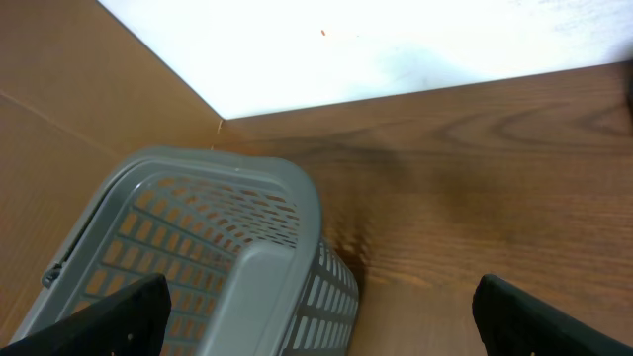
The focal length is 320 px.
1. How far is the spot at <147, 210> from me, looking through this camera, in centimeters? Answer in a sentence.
Looking through the camera, the spot at <147, 210> is about 41.4 cm away.
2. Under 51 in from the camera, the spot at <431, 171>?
yes
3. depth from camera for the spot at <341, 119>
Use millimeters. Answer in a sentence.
The spot at <341, 119> sits 647 mm from the camera.
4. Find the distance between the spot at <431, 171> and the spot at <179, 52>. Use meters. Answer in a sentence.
The distance from the spot at <431, 171> to the spot at <179, 52> is 0.525 m.
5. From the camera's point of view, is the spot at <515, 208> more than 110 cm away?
no
